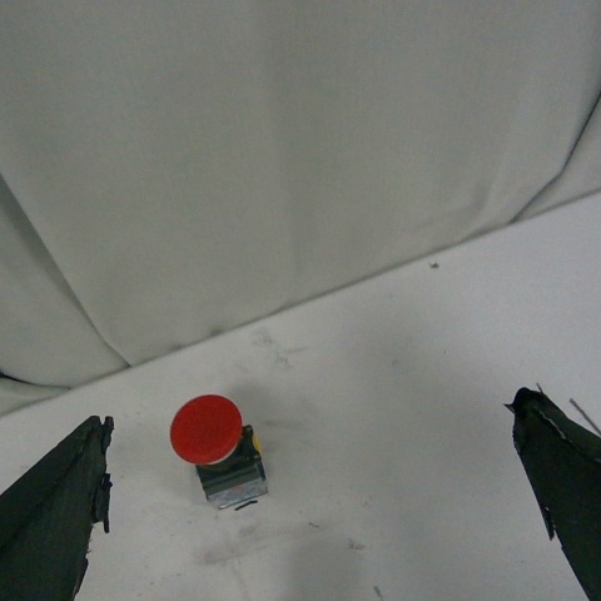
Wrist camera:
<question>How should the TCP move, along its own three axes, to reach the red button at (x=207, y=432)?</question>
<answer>Left: 3.0 centimeters, down: 11.0 centimeters and forward: 10.9 centimeters.</answer>
